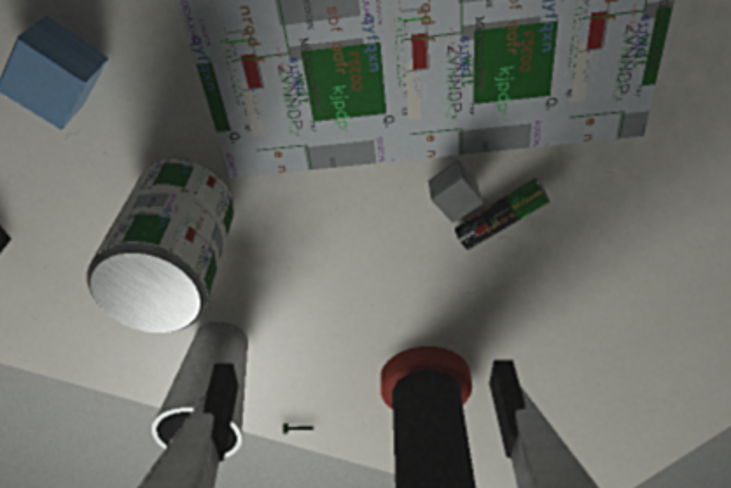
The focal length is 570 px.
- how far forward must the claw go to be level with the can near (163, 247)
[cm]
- Roughly 18 cm
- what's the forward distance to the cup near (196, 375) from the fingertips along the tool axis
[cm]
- Roughly 22 cm
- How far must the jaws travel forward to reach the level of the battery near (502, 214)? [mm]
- Roughly 262 mm
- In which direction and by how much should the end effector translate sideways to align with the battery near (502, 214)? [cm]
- Right: 11 cm
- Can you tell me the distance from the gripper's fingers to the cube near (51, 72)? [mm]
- Roughly 303 mm
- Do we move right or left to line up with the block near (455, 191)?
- Right
